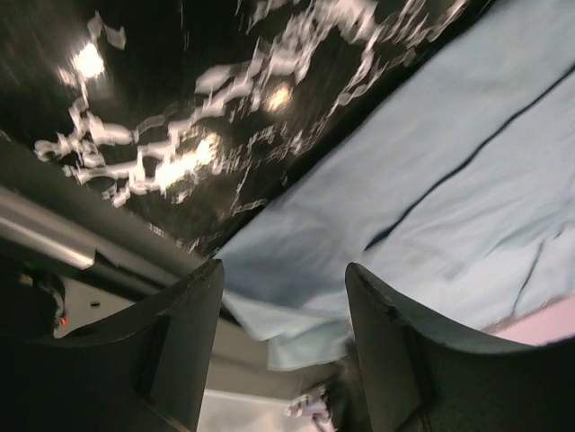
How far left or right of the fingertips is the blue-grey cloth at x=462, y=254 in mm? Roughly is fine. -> Right by 189 mm
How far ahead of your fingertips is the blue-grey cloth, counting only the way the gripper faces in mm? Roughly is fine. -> Roughly 135 mm
